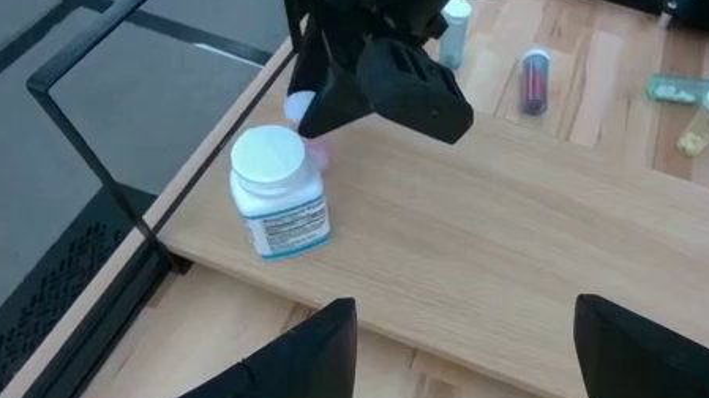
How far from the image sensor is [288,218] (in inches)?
11.80

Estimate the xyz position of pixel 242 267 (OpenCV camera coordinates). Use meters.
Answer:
(-0.070, 0.044, 0.336)

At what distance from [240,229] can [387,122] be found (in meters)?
0.14

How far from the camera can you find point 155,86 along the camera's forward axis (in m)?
1.70

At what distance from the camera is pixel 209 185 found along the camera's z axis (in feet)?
1.22

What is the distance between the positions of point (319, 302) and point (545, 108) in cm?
28.7

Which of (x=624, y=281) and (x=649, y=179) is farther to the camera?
(x=649, y=179)

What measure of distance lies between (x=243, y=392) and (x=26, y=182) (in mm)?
1682

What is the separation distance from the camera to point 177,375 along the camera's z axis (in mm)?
342

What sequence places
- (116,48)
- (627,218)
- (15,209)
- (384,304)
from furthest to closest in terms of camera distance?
(116,48) → (15,209) → (627,218) → (384,304)

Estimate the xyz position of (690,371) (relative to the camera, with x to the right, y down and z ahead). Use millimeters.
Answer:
(45, 23, 63)

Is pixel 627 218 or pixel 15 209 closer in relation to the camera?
pixel 627 218

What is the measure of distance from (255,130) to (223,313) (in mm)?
145

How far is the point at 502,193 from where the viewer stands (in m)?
0.36

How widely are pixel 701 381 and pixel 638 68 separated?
52.6 cm

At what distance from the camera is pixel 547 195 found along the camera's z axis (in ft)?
1.18

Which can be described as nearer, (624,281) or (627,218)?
(624,281)

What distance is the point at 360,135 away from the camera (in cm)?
39.6

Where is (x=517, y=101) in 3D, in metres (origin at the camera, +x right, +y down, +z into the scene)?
(0.154, -0.092, 0.475)

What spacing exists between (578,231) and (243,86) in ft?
4.84

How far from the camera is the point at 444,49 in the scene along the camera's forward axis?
487 millimetres

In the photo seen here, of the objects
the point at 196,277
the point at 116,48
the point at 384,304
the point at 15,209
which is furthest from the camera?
the point at 116,48

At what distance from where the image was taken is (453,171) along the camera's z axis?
0.37 metres
